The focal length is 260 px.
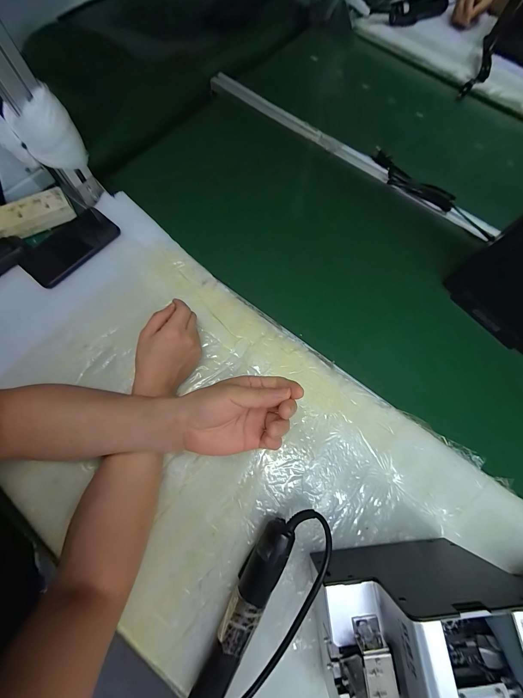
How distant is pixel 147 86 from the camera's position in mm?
616

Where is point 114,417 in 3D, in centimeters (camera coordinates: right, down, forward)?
(-16.2, 7.6, 29.1)

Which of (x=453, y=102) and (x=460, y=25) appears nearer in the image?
(x=453, y=102)

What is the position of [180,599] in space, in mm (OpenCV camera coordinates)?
(-98, 304, 320)

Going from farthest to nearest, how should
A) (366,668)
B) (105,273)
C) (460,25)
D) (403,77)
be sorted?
(460,25) > (403,77) > (105,273) > (366,668)

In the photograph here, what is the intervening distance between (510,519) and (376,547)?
19.5 centimetres

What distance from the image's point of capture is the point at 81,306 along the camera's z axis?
0.433 m

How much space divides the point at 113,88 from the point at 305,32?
602 millimetres

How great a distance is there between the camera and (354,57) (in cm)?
71.4

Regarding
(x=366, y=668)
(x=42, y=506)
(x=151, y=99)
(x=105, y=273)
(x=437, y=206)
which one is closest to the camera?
(x=366, y=668)

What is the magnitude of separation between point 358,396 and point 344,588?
0.758 feet

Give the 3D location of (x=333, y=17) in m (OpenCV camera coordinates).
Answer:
(0.201, -0.920, 0.733)

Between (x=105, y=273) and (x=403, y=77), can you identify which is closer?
(x=105, y=273)

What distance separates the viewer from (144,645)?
12.07 inches

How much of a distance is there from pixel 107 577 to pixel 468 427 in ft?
2.502

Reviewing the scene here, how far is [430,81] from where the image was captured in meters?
0.684

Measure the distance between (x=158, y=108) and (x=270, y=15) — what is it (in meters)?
0.510

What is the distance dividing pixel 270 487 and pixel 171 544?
14.5cm

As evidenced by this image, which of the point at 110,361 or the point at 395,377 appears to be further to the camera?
the point at 395,377

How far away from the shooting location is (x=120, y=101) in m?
0.606

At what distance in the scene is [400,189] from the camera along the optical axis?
0.546m

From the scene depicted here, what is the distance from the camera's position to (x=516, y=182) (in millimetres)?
615

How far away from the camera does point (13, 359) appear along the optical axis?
1.297 ft
